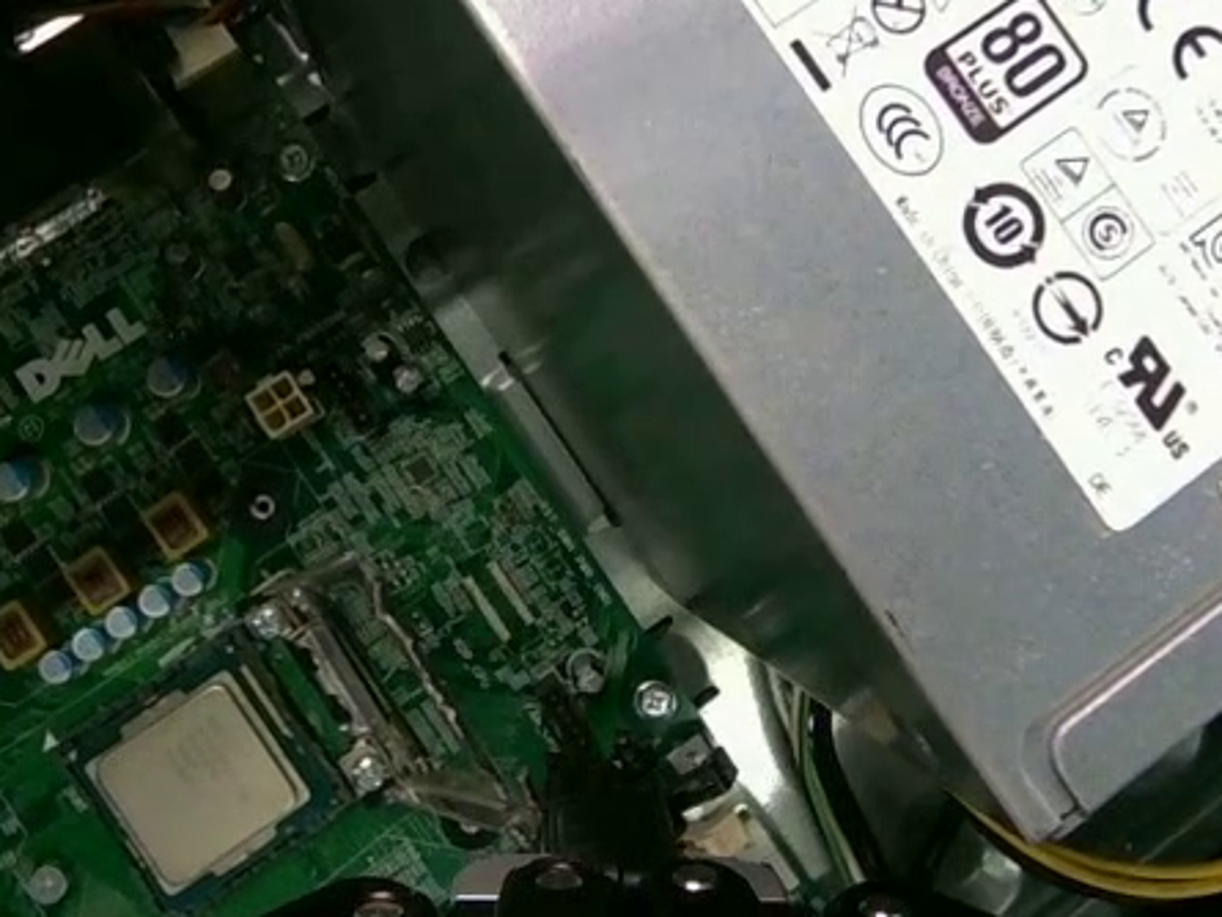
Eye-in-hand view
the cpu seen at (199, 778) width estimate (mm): 32
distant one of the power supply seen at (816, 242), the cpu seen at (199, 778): cpu
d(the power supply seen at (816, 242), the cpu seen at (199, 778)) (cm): 16.9
